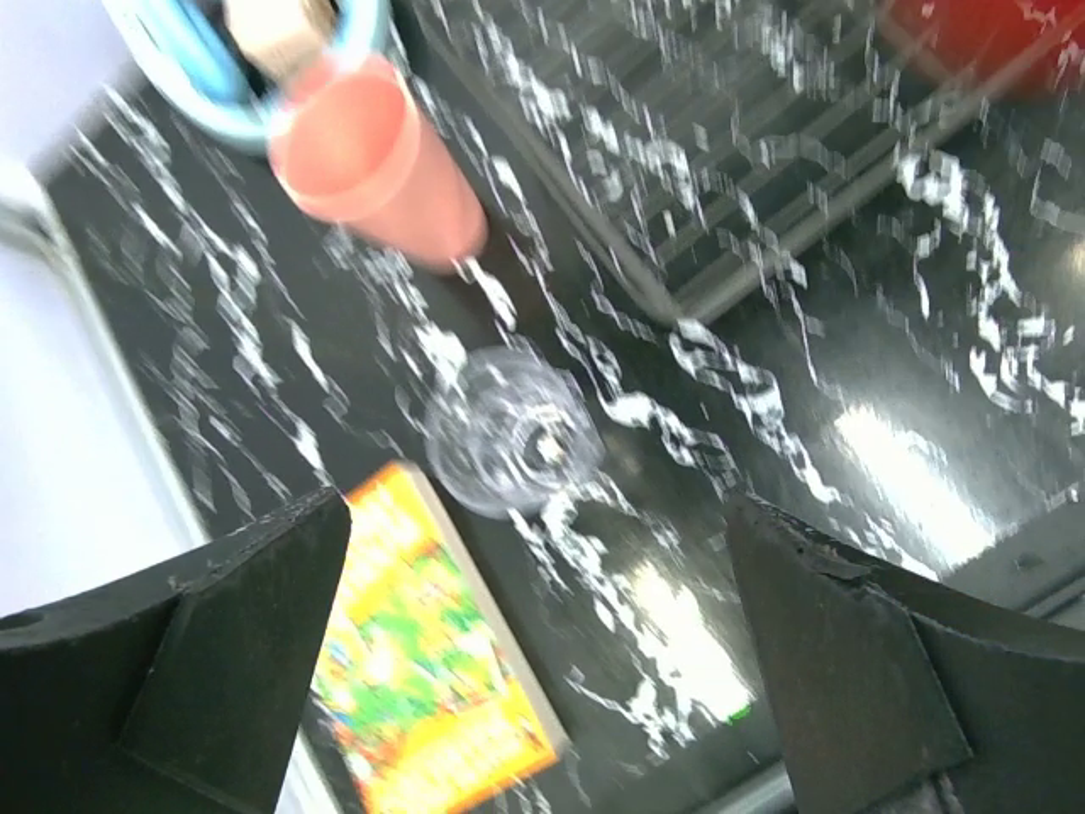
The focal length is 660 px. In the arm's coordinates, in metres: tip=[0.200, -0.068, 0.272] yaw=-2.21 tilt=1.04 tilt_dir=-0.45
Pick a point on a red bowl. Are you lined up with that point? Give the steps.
Red bowl: at (980, 34)
Spot straight below the gripper: (674, 505)
Offset right in the image ≈ 0.181 m
Offset up in the image ≈ 0.270 m
Image right, in the arm's axes = (cos(yaw), sin(yaw)) = (cos(-2.21), sin(-2.21)) = (-0.597, -0.803)
Image up, in the arm's axes = (-sin(yaw), cos(yaw)) = (0.803, -0.597)
Move = offset right × image right + offset up × image up = 0.181 × (-0.597, -0.803) + 0.270 × (0.803, -0.597) = (0.109, -0.307) m
Goal = tip + move = (0.200, -0.068) + (0.109, -0.307) = (0.309, -0.375) m
Distance to move = √(0.109² + (-0.307)²) = 0.326 m
Lined up (within 0.02 m)? 0.326 ≥ 0.02, so no
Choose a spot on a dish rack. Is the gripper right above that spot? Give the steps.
Dish rack: at (717, 131)
Spot straight below the gripper: (674, 505)
Offset right in the image ≈ 0.032 m
Offset up in the image ≈ 0.235 m
Image right, in the arm's axes = (cos(yaw), sin(yaw)) = (cos(-2.21), sin(-2.21)) = (-0.597, -0.803)
Image up, in the arm's axes = (-sin(yaw), cos(yaw)) = (0.803, -0.597)
Move = offset right × image right + offset up × image up = 0.032 × (-0.597, -0.803) + 0.235 × (0.803, -0.597) = (0.170, -0.166) m
Goal = tip + move = (0.200, -0.068) + (0.170, -0.166) = (0.370, -0.234) m
Distance to move = √(0.170² + (-0.166)²) = 0.238 m
Lined up (within 0.02 m)? 0.238 ≥ 0.02, so no
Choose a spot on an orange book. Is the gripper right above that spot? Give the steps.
Orange book: at (428, 687)
Spot straight below the gripper: (674, 505)
Offset right in the image ≈ -0.149 m
Offset up in the image ≈ -0.115 m
Image right, in the arm's axes = (cos(yaw), sin(yaw)) = (cos(-2.21), sin(-2.21)) = (-0.597, -0.803)
Image up, in the arm's axes = (-sin(yaw), cos(yaw)) = (0.803, -0.597)
Move = offset right × image right + offset up × image up = -0.149 × (-0.597, -0.803) + (-0.115) × (0.803, -0.597) = (-0.003, 0.188) m
Goal = tip + move = (0.200, -0.068) + (-0.003, 0.188) = (0.197, 0.120) m
Distance to move = √((-0.003)² + 0.188²) = 0.188 m
Lined up (within 0.02 m)? 0.188 ≥ 0.02, so no
